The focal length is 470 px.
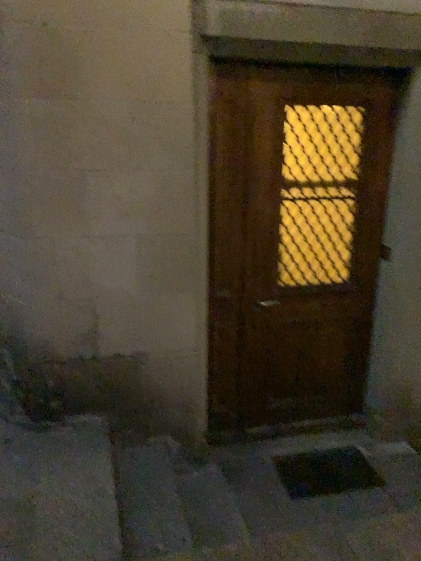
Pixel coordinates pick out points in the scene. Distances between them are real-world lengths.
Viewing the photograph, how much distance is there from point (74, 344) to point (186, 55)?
1461mm

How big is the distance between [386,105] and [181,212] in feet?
4.50

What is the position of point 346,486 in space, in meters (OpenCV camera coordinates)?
(0.80, 1.24, 2.73)

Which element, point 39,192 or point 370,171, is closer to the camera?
point 39,192

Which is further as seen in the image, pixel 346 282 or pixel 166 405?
pixel 346 282

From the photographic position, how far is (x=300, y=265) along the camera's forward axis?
281cm

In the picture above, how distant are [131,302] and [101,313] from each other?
0.51 feet

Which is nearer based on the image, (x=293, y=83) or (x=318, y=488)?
(x=293, y=83)

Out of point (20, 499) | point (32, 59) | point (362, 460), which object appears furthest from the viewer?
point (362, 460)

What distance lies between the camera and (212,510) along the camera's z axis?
87.6 inches

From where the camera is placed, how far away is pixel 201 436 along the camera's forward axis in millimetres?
2625

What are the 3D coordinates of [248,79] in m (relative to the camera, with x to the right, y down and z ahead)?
(0.20, -1.03, 2.45)

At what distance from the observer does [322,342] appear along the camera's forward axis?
9.68ft

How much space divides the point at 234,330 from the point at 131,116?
4.46ft

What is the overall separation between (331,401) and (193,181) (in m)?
1.75

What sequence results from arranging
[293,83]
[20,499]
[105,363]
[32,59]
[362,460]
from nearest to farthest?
[20,499]
[32,59]
[105,363]
[293,83]
[362,460]

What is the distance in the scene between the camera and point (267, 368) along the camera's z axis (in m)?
3.00

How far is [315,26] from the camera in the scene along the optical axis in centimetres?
228

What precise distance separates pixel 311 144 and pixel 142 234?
3.79 ft

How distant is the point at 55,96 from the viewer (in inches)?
80.5

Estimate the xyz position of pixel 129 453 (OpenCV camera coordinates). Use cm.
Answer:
(-40, 89, 233)

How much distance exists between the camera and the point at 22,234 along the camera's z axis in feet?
7.29

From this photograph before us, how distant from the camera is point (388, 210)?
2.77 m
